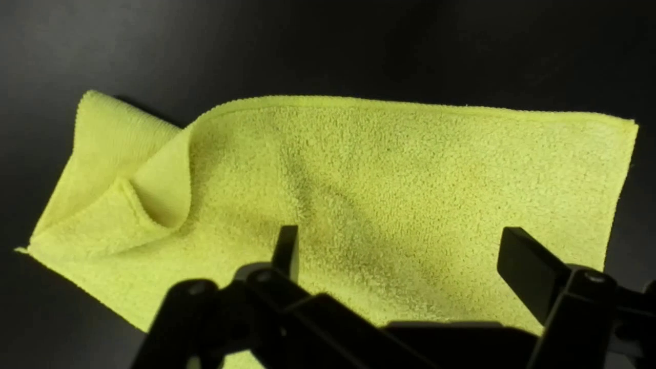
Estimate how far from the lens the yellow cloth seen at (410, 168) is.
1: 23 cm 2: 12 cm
1: 23 cm
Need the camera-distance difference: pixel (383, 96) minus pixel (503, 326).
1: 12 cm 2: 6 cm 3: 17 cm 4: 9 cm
1: 12 cm
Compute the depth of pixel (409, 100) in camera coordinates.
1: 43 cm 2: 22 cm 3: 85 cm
2: 22 cm
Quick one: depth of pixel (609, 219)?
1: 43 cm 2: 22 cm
2: 22 cm
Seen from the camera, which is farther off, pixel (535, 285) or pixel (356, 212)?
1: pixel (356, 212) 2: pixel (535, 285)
1: pixel (356, 212)
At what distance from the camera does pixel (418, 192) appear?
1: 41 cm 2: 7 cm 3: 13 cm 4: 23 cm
4: 23 cm
